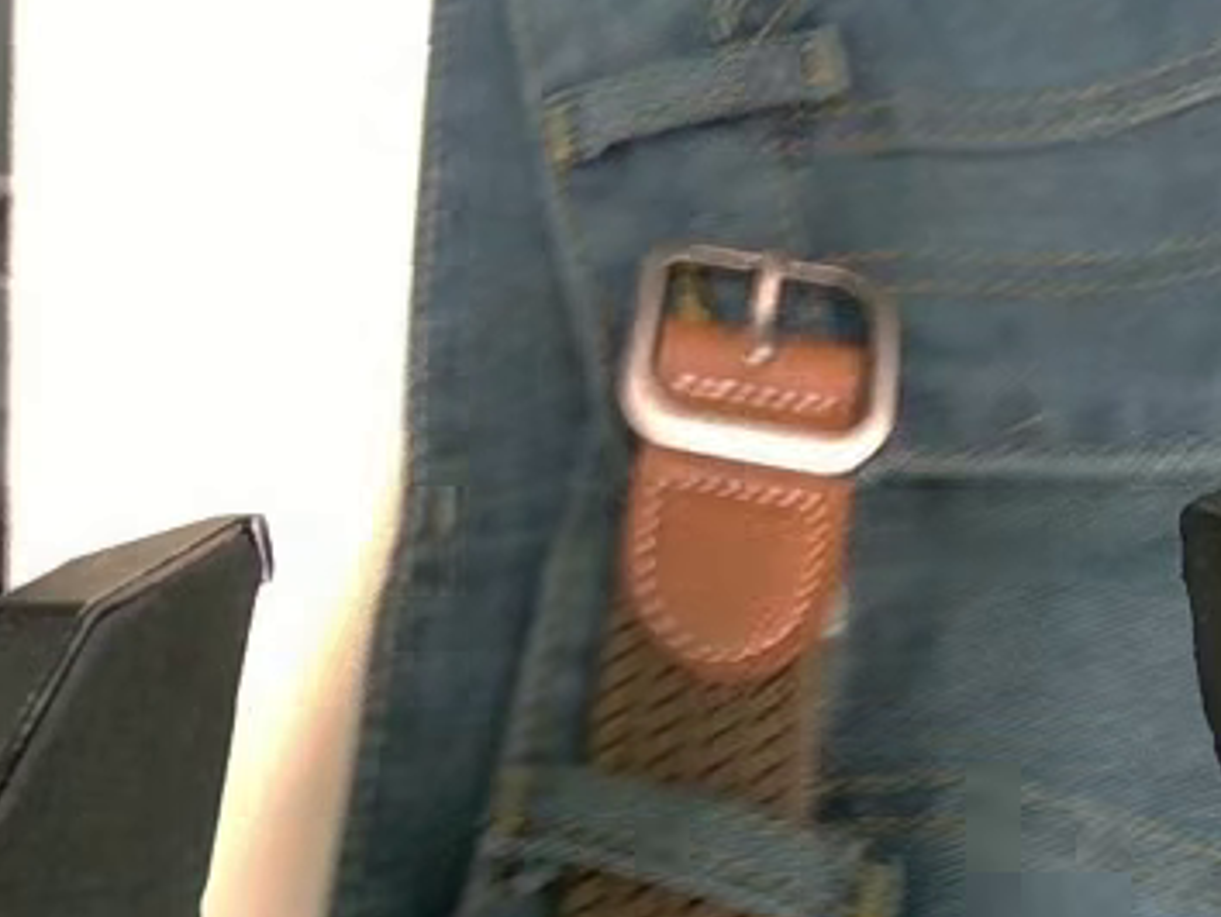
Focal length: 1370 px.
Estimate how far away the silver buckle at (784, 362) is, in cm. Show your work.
Physical span ~ 3.8 cm
Edges: (631, 336), (896, 382)
Span in pixels = sqrt((896 - 631)**2 + (382 - 336)**2) = 269 px
Depth = focal length * physical span / span in pixels = 1370 * 3.8 / 269 = 19.4 cm
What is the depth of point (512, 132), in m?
0.232
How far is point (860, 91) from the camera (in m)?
0.236
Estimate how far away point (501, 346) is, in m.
0.218
